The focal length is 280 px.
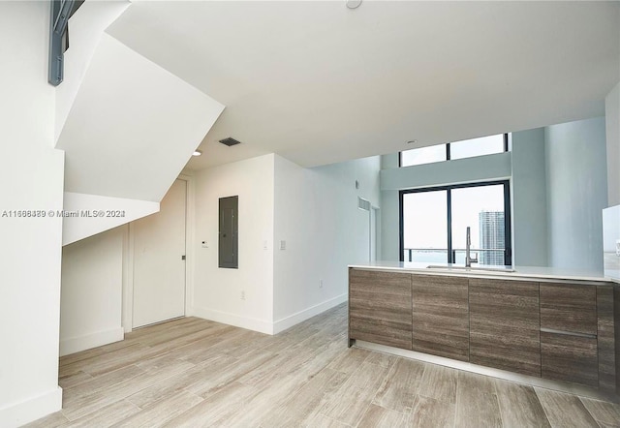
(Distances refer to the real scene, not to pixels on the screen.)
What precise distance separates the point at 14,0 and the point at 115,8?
3.81ft

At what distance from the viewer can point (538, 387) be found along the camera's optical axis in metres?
2.27

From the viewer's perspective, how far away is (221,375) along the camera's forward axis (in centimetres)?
249

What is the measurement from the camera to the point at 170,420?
1855 mm

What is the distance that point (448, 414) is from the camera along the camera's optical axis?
193 cm

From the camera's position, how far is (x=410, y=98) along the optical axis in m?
2.26

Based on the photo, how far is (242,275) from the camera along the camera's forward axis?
154 inches

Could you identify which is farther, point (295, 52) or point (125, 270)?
point (125, 270)

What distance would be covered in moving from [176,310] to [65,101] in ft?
10.7

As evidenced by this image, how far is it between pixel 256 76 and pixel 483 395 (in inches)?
115

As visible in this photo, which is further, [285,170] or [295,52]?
[285,170]

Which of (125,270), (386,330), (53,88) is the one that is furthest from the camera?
(125,270)

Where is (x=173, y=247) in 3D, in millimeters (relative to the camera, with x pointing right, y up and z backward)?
(-2056, -505, -4230)

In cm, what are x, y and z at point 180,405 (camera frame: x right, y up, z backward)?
(-94, -139, -203)

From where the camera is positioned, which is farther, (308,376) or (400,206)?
(400,206)

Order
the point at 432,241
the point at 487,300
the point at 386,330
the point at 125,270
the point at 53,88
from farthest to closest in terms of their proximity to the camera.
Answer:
1. the point at 432,241
2. the point at 125,270
3. the point at 386,330
4. the point at 487,300
5. the point at 53,88

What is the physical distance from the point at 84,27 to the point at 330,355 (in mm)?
3309

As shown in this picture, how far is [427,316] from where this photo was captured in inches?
106

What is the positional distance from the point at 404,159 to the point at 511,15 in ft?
19.7

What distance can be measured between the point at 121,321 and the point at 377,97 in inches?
152

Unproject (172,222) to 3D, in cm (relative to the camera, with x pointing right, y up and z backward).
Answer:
(-207, -12, -423)

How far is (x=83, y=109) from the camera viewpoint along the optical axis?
6.05 ft

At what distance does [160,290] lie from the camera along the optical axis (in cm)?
402
